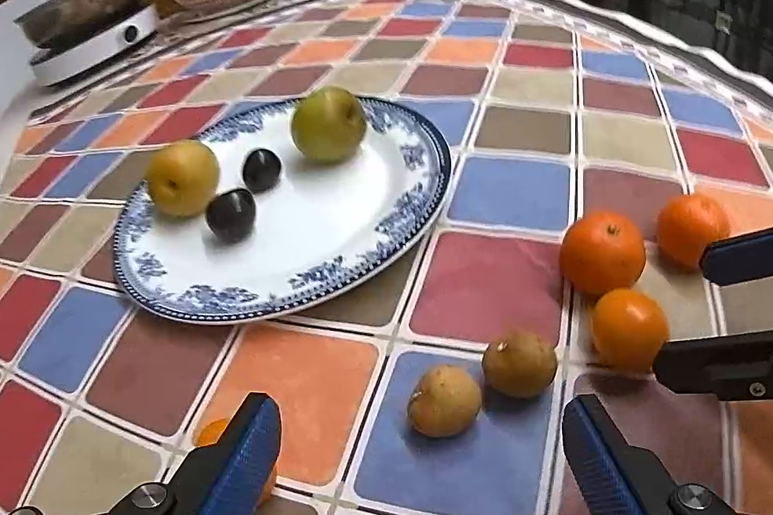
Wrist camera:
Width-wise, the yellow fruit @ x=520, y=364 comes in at 1.1 in.
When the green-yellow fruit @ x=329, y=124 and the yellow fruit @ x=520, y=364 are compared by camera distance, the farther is the green-yellow fruit.
